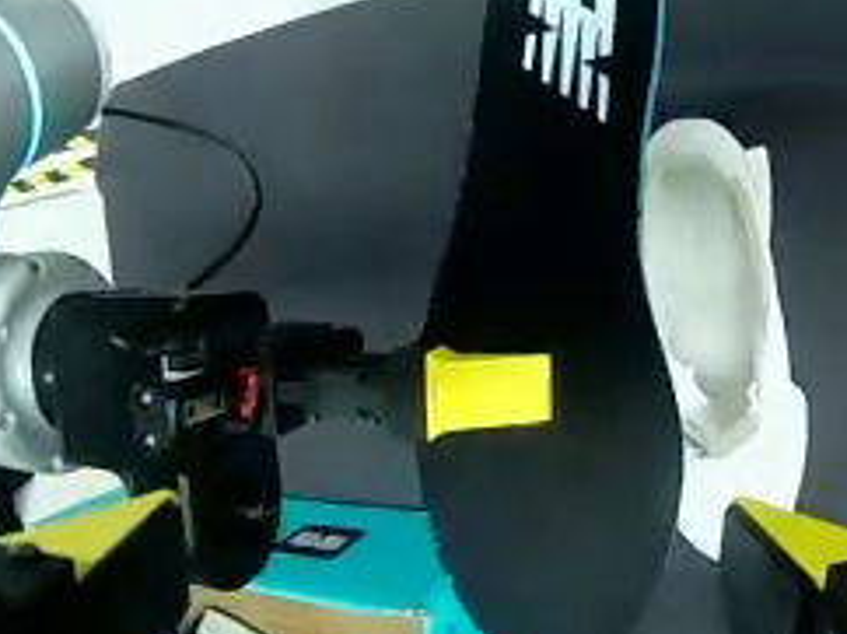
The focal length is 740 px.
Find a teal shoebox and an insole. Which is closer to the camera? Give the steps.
Teal shoebox: pixel (351, 590), depth ~ 43.2 cm
Insole: pixel (554, 513), depth ~ 22.6 cm
Compare the depths: 22.6 < 43.2
Closer: insole
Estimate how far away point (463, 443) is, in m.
0.235
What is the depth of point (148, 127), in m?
0.668
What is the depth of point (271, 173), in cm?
61.0
